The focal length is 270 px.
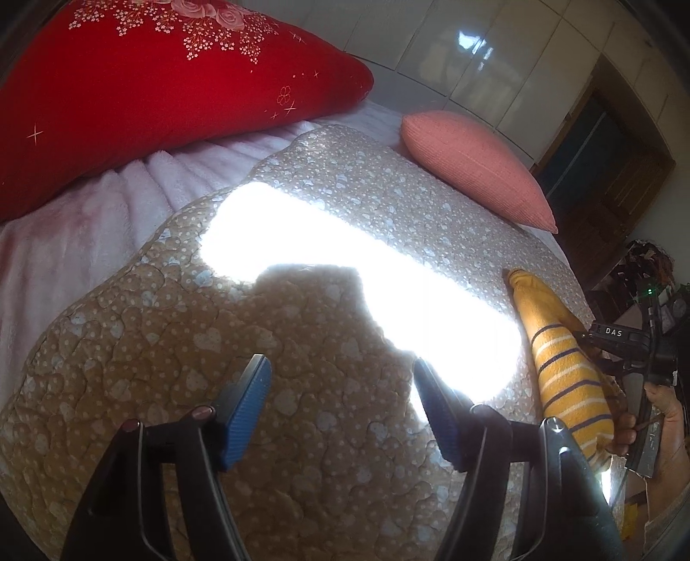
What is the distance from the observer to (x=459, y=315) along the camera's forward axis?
10.04 inches

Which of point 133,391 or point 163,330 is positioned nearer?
point 133,391

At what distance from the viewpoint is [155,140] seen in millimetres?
206

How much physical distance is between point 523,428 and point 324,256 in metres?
0.20

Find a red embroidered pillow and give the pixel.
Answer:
(151, 95)

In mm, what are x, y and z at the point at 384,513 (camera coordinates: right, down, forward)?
(24, 132, 114)

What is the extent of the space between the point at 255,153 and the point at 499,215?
53.9cm

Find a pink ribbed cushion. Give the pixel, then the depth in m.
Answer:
(474, 168), 0.448 m

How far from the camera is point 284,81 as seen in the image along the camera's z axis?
28.4cm

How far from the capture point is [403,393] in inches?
6.88

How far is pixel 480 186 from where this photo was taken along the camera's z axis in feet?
1.55

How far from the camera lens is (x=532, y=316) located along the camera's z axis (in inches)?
10.61

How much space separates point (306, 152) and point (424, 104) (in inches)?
70.77

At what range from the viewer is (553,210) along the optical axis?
2.38 metres

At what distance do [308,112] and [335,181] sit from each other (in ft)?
0.65

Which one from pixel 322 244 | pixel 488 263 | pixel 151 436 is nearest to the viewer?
pixel 151 436

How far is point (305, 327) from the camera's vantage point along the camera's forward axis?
0.588ft

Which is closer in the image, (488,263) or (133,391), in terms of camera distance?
(133,391)

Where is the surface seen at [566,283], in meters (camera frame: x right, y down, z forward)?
(0.569, -0.015, 0.496)
